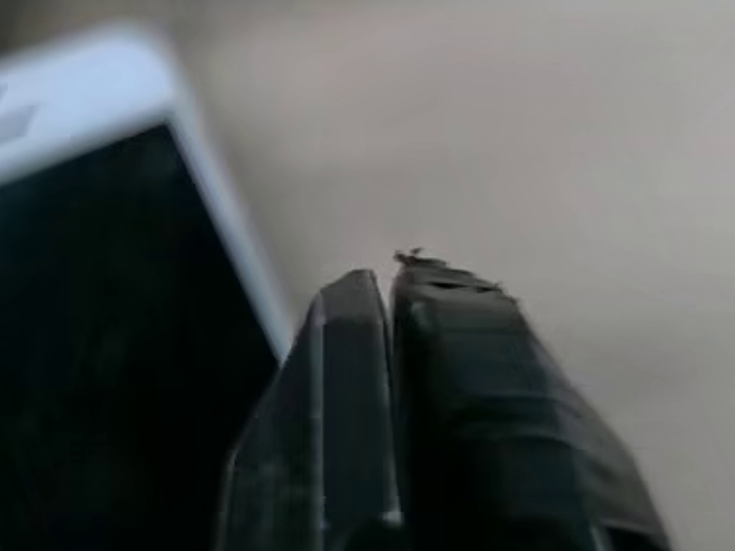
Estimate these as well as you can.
How far is the spot at pixel (286, 464) from me, looking through this camera?
Answer: ~0.061 m
How far is the spot at pixel (20, 503) from me, looking through this camera?
Answer: ~0.106 m
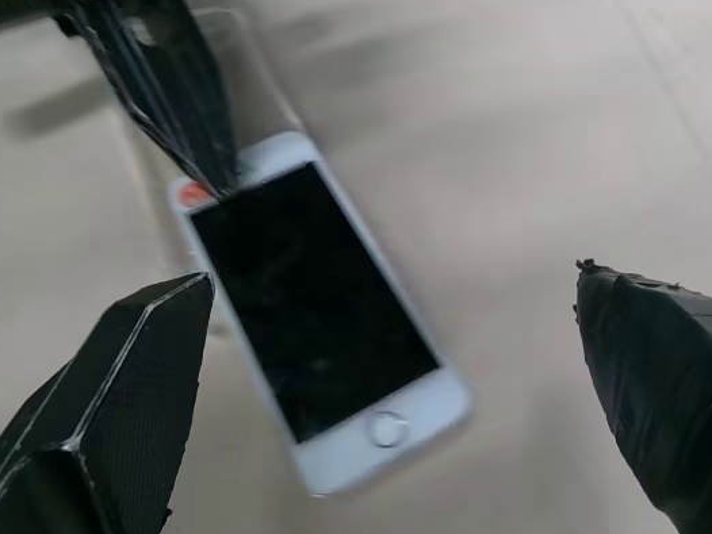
How far is the spot at pixel (677, 173) from me, looking through this camera?
Answer: ~0.228 m
How far is the spot at pixel (325, 487) from me, looking through this camera?
Answer: ~0.159 m
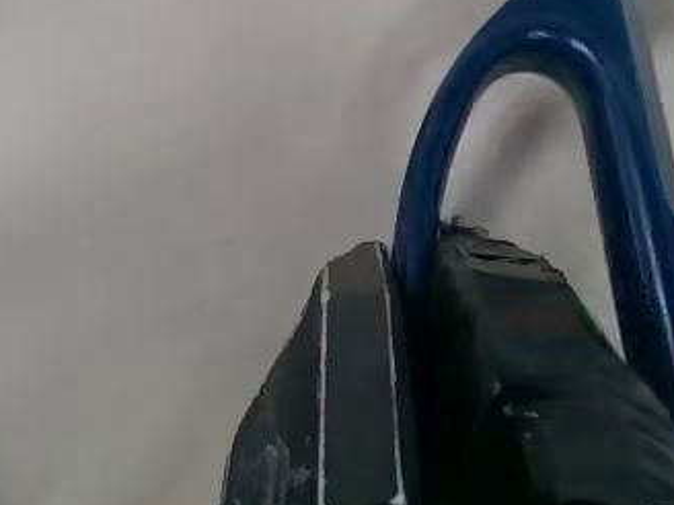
How far is the spot at pixel (582, 11) from me, looking through this camera?
Answer: ~0.091 m
How far is the spot at pixel (508, 64) from me, looking through this camera?
Answer: ~0.092 m
